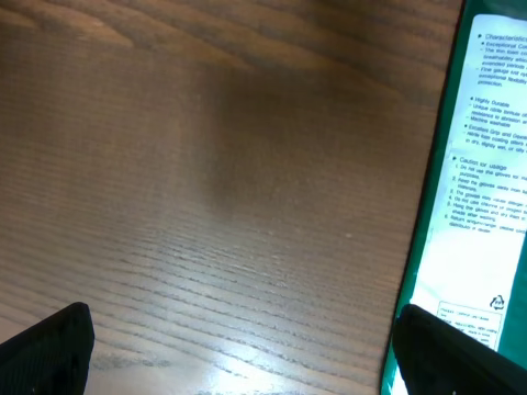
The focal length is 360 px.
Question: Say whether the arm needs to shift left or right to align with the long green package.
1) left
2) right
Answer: 2

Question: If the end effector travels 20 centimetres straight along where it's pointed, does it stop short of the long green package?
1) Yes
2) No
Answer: 2

